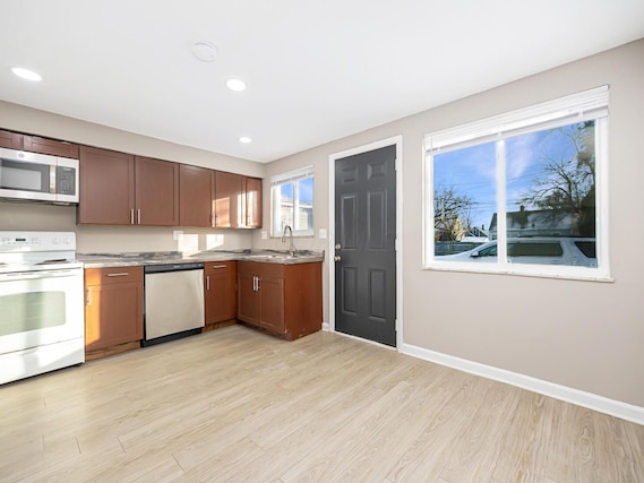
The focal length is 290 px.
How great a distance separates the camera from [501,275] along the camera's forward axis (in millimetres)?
2327

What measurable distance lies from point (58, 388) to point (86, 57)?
247cm

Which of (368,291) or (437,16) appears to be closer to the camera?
(437,16)

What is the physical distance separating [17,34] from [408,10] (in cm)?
233

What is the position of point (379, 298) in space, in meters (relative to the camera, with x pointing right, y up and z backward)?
(0.64, -0.62, -3.17)

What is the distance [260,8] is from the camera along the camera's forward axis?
158 cm

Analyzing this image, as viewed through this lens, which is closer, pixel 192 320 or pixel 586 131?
pixel 586 131

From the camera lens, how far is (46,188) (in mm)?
2762

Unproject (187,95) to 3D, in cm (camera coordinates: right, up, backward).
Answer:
(-116, 126, -252)

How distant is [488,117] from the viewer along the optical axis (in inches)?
94.6

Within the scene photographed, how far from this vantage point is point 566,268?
2092 mm

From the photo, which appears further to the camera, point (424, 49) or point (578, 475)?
point (424, 49)

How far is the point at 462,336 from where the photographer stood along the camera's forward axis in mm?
2541

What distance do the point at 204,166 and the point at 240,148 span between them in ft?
1.84

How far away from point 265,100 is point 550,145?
234 cm

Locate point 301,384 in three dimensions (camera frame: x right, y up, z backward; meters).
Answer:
(-0.16, -1.15, -2.33)

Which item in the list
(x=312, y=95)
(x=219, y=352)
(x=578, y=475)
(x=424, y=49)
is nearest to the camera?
(x=578, y=475)

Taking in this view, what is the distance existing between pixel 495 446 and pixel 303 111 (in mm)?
2946

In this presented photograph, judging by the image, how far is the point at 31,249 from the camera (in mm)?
2778

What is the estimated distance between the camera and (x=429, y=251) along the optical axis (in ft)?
9.27

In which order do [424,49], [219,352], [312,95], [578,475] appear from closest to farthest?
[578,475] < [424,49] < [312,95] < [219,352]

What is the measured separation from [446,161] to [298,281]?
204 cm

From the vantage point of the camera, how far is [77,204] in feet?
9.89
